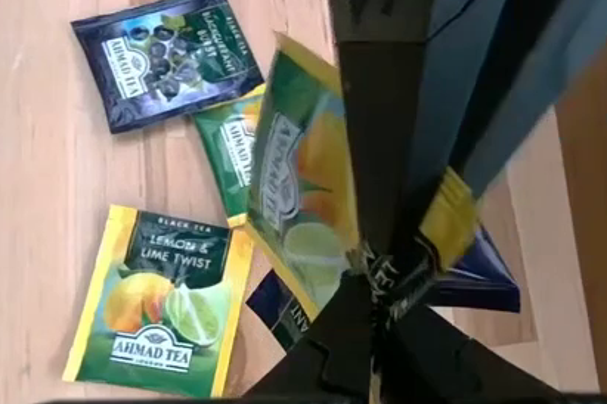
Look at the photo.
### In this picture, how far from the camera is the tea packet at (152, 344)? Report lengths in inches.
8.0 in

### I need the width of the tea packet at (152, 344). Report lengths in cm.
6.5 cm

